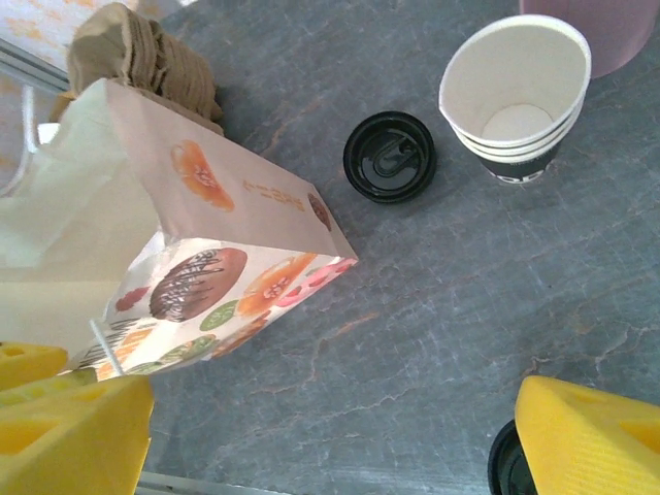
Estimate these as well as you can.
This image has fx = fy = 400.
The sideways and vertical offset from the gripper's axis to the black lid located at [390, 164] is 0.056 meters to the right and 0.034 meters down.
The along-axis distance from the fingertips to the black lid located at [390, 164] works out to 0.335 meters.
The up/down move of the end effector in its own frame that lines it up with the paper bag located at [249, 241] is 0.041 meters down.
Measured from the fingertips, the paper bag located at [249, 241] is 0.182 meters away.
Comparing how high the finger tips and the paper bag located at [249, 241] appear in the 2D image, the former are lower.
